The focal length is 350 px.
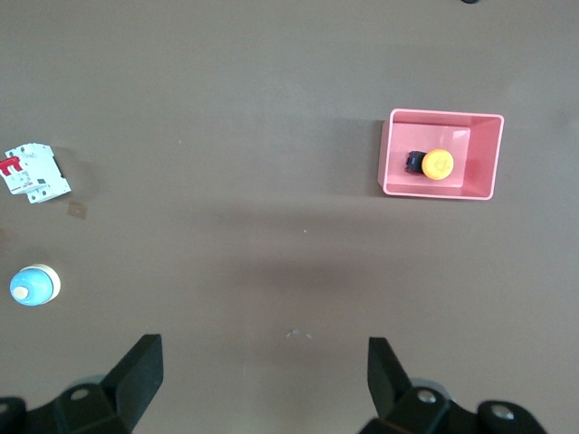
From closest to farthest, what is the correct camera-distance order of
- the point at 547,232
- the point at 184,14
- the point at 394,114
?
the point at 394,114 < the point at 184,14 < the point at 547,232

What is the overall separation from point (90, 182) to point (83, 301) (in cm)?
19.7

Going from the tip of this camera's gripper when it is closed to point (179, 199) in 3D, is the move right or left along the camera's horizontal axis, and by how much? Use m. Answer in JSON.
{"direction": "left", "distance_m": 0.161}

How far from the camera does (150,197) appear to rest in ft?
1.757

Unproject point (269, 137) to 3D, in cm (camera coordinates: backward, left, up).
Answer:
(-51.6, 3.3, 11.9)

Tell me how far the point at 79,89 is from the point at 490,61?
0.595m

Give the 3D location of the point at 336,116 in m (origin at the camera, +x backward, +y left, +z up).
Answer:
(-0.509, -0.066, 0.149)

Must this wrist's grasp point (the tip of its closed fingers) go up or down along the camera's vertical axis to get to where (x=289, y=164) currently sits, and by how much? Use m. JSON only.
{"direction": "up", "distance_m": 0.141}

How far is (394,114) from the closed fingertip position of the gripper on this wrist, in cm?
38.1

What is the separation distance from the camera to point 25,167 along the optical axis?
475 millimetres

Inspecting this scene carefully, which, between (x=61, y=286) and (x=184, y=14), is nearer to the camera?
(x=184, y=14)

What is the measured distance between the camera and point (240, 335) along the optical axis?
573mm

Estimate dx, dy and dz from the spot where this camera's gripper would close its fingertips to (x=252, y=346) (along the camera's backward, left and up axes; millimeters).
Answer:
(-413, 53, -152)

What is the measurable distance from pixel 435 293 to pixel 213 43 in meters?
0.504

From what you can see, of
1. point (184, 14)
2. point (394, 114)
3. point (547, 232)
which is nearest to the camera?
point (394, 114)

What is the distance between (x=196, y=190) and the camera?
0.532 meters

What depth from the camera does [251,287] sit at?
558mm

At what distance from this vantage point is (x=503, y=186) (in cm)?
52.3

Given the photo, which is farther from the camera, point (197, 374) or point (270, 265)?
point (197, 374)

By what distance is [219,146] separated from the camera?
0.520 meters

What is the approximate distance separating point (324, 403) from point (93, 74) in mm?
634

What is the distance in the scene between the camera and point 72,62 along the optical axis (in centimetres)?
50.3

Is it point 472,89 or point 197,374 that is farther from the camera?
point 197,374

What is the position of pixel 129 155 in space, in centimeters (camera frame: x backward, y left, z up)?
(-52.5, 24.4, 9.6)

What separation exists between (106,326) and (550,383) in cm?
74.4

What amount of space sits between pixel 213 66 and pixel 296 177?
19.8 centimetres

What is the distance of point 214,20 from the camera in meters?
0.489
